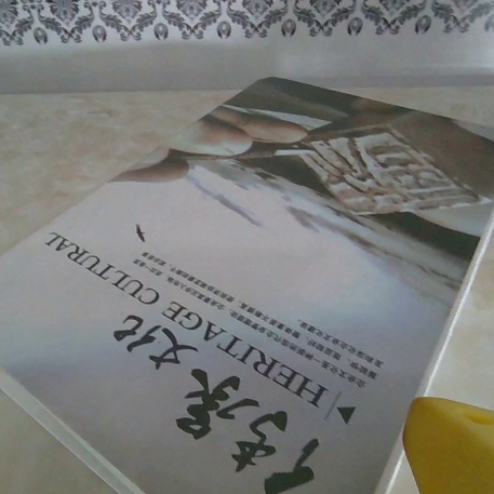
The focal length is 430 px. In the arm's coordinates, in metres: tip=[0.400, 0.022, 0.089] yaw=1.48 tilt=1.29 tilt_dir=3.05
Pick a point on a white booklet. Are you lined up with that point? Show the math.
White booklet: pixel (262, 271)
Spot straight below the gripper: (195, 482)
Error right in the picture ≈ 0.028 m
Error up in the picture ≈ 0.081 m
Picture right, in the arm's axes = (cos(yaw), sin(yaw)) = (cos(1.48), sin(1.48)) = (0.091, 0.996)
Picture up, in the arm's axes = (-sin(yaw), cos(yaw)) = (-0.996, 0.091)
Move = error right × picture right + error up × picture up = 0.028 × (0.091, 0.996) + 0.081 × (-0.996, 0.091) = (-0.078, 0.035) m
Goal = tip + move = (0.400, 0.022) + (-0.078, 0.035) = (0.322, 0.057) m
Distance to move = √((-0.078)² + 0.035²) = 0.085 m
Lined up (within 0.02 m)? 0.085 ≥ 0.02, so no
